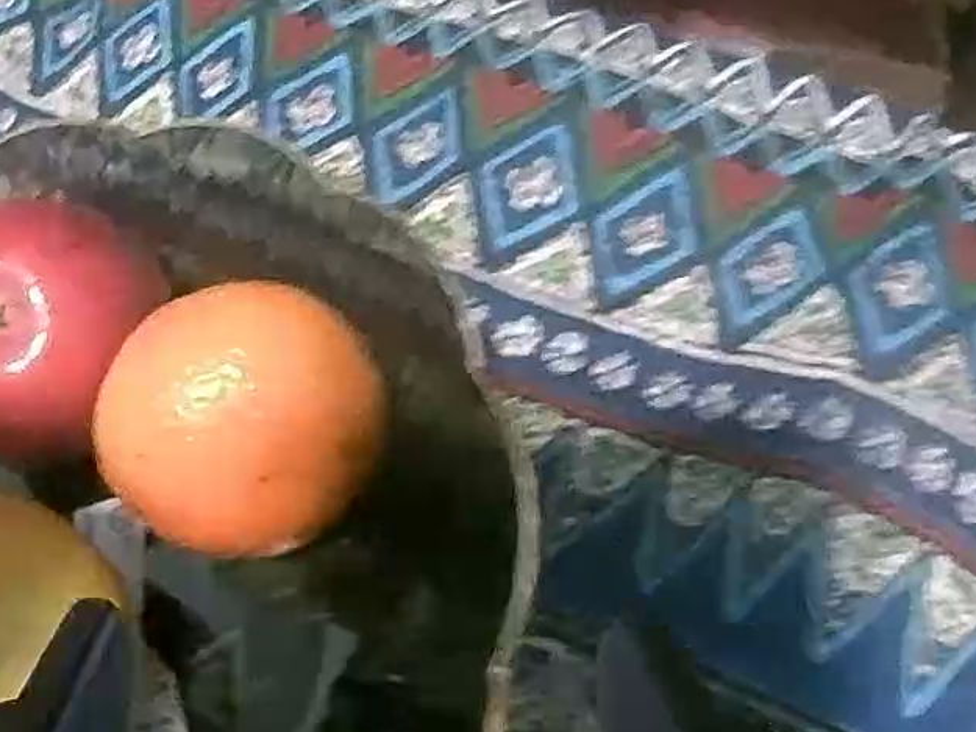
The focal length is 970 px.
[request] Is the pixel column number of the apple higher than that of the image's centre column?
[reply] No
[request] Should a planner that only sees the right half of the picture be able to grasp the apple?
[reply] No
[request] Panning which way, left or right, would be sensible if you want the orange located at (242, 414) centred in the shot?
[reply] Left
